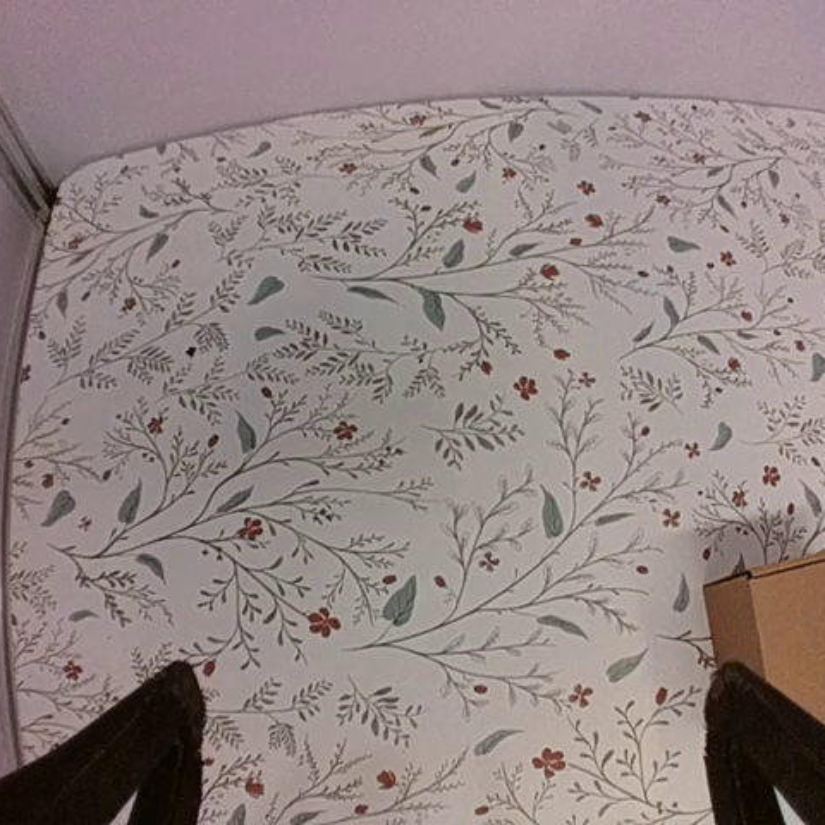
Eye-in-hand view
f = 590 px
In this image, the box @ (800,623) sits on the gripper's right.
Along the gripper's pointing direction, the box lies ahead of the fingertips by 14.7 centimeters.
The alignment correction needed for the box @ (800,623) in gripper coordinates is 20.4 centimeters right and 15.2 centimeters down.
